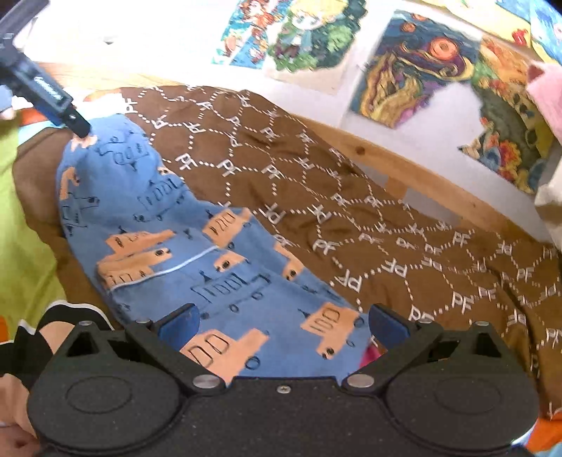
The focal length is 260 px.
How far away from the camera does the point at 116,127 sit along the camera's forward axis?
298mm

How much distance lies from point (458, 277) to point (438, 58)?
0.538m

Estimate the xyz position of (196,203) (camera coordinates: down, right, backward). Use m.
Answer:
(-0.050, -0.115, -0.324)

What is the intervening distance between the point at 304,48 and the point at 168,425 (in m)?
0.813

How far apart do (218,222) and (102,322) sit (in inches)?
7.82

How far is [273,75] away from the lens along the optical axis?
658 millimetres

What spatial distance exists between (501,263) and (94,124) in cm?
69.4

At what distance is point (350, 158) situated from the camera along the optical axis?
563mm

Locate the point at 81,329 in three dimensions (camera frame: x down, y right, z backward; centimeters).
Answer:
(3.0, -7.1, -6.7)

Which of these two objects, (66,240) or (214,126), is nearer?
(66,240)

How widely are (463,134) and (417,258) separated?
387 millimetres

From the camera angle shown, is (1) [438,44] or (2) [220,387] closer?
(2) [220,387]

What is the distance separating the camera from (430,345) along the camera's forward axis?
0.070 metres

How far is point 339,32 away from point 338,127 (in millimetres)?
295

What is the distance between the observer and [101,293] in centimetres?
18.1

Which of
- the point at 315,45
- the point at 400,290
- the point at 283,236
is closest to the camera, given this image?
the point at 400,290

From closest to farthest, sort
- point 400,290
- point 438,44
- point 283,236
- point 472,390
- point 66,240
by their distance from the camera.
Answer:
1. point 472,390
2. point 66,240
3. point 400,290
4. point 283,236
5. point 438,44

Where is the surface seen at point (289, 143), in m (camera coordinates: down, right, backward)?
(-0.192, 0.010, -0.490)

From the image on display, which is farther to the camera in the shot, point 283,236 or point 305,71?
point 305,71

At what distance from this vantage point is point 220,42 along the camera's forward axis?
712 mm

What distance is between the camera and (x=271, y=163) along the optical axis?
43.5cm

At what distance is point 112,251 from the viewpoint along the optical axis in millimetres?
227

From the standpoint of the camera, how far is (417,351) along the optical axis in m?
0.067
